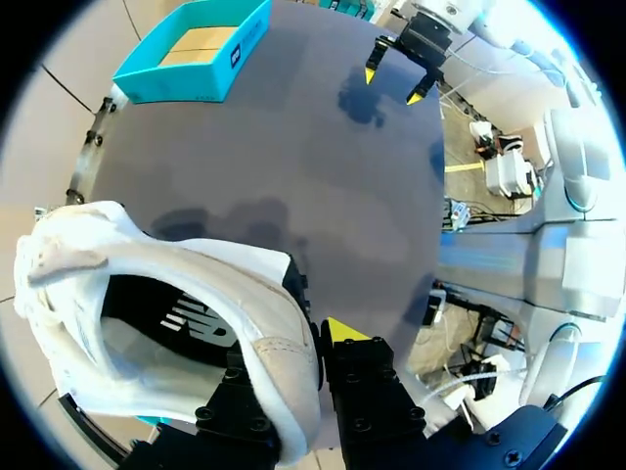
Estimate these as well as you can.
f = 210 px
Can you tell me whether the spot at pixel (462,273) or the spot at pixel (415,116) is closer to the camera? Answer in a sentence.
That's the spot at pixel (415,116).
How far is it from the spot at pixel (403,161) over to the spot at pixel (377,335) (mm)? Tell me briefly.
approx 458 millimetres
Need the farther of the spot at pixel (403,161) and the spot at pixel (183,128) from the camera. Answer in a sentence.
The spot at pixel (403,161), it's more distant.
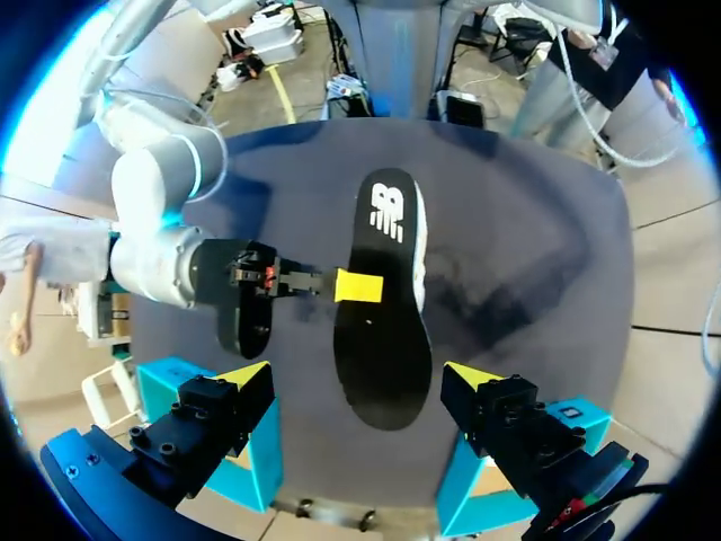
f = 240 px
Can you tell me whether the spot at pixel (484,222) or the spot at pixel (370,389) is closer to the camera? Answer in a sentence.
That's the spot at pixel (370,389).
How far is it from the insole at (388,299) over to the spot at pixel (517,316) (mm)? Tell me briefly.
approx 369 millimetres
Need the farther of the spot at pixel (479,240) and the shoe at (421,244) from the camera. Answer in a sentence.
The spot at pixel (479,240), it's more distant.
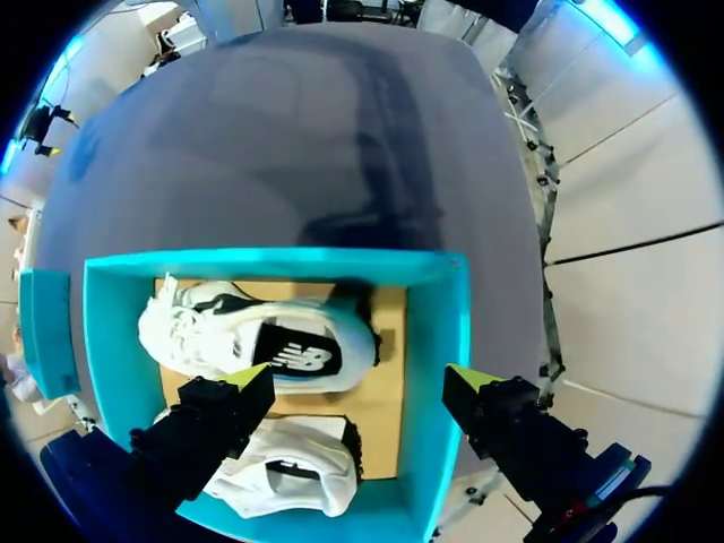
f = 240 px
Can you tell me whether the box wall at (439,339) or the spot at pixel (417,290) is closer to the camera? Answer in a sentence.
That's the box wall at (439,339).
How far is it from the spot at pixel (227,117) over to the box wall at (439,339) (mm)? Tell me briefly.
approx 448 millimetres
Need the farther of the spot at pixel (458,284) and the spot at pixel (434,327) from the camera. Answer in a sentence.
The spot at pixel (434,327), it's more distant.
